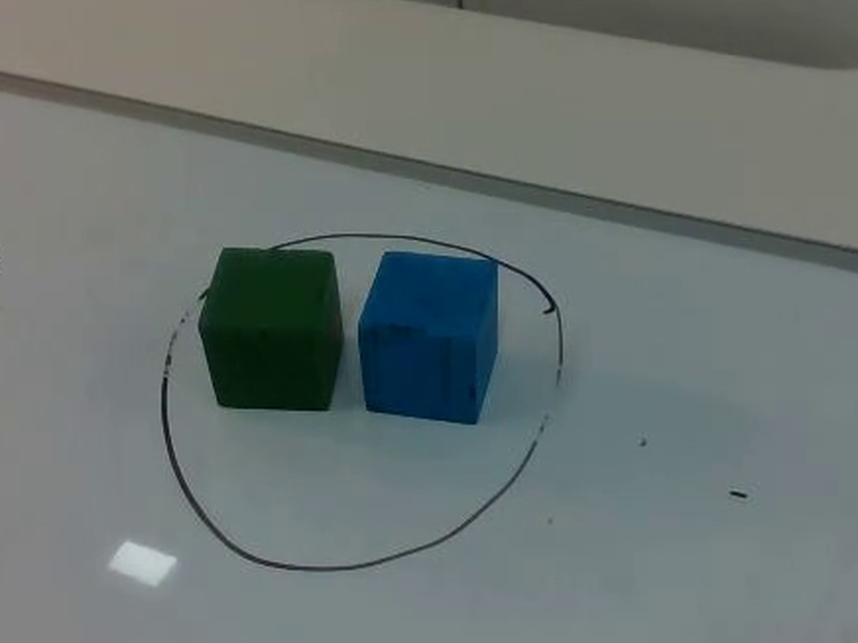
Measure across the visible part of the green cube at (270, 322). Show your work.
Real size ≈ 6.6 cm
Endpoints: (268, 407), (272, 250)
Apparent size = √((272 - 268)² + (407 - 250)²) = 157 px
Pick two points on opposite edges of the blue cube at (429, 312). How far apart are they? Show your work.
Real size ≈ 6.6 cm
Endpoints: (421, 415), (435, 256)
Apparent size = √((435 - 421)² + (415 - 256)²) = 160 px
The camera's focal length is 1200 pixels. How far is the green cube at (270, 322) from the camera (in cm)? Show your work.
Depth = focal length · real size / apparent size = 1200 · 6.6 / 157 = 50.4 cm
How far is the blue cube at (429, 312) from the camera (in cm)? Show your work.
Depth = focal length · real size / apparent size = 1200 · 6.6 / 160 = 49.5 cm
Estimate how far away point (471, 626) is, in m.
0.437
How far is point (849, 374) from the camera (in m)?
0.520
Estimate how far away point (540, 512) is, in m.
0.472
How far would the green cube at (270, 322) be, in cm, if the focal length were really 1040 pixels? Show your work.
Depth = focal length · real size / apparent size = 1040 · 6.6 / 157 = 43.7 cm
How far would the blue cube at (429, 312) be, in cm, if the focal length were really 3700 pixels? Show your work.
Depth = focal length · real size / apparent size = 3700 · 6.6 / 160 = 152.6 cm
